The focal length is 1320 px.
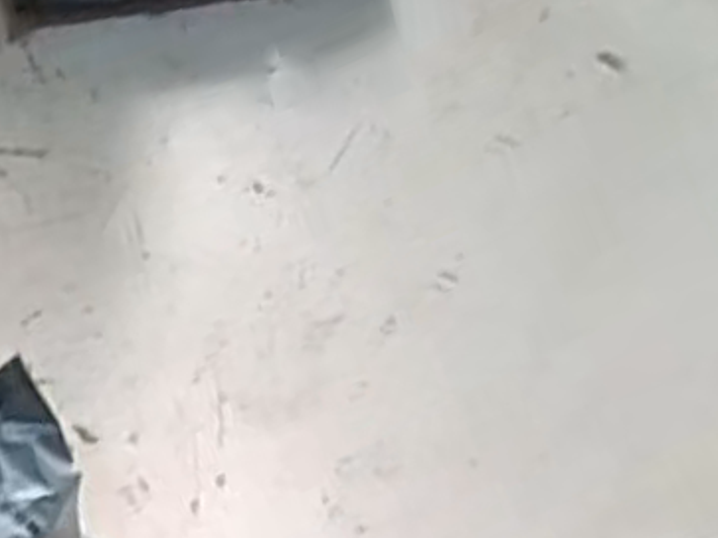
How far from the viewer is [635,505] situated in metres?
0.770

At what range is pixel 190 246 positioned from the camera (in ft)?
2.661

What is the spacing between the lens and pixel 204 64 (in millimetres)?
926

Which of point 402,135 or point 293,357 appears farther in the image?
point 402,135

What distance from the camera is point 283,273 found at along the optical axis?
0.810 meters

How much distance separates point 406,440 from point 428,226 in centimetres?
15.5

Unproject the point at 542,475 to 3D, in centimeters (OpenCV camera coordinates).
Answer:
(9.8, 11.3, 76.6)

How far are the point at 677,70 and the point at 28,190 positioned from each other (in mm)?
486

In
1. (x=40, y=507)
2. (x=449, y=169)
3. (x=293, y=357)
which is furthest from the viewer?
(x=449, y=169)

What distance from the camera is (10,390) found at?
59.4cm

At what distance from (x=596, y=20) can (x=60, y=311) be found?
0.485m

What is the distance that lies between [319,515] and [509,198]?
27.0 cm

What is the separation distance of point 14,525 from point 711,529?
0.395 m

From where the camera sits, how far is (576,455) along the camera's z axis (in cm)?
78.5

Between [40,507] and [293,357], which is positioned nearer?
[40,507]

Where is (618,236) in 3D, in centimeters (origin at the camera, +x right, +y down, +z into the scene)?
(16.3, -2.2, 88.8)

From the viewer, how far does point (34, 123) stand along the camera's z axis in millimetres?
850

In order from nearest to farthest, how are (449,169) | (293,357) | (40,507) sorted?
(40,507) → (293,357) → (449,169)

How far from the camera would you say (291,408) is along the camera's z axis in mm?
752

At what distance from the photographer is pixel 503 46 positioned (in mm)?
980

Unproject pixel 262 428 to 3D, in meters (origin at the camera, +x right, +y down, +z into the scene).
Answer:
(-0.054, 0.088, 0.740)

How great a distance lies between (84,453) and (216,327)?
0.371ft
